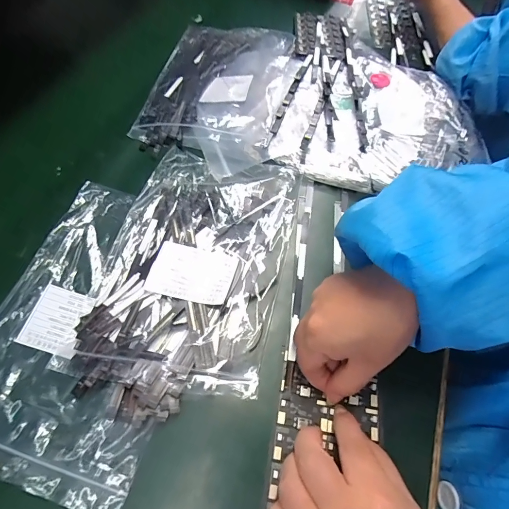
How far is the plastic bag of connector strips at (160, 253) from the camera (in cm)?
30.1
